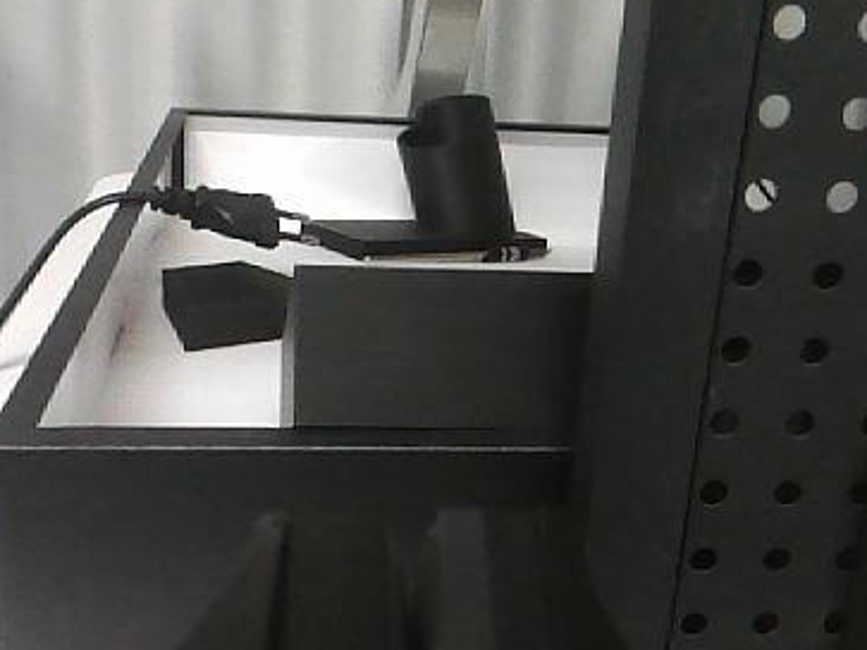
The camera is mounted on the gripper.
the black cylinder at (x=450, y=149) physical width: 50mm
